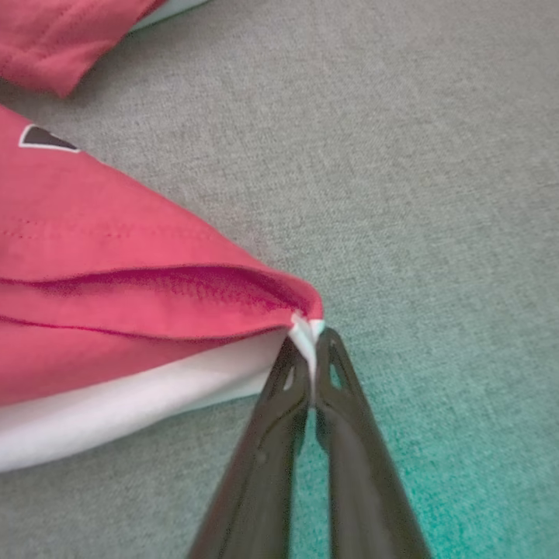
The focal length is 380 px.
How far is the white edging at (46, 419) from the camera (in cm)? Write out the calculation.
Physical size ≈ 1.5 cm
Edges: (41, 398), (57, 458)
Size in the image = √((57 − 41)² + (458 − 398)²) = 62 px
Depth = focal length × physical size / size in the image = 380 × 1.5 / 62 = 9.2 cm
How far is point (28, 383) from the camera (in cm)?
9.1
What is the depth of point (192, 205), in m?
0.120
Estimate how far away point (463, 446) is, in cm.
10.3
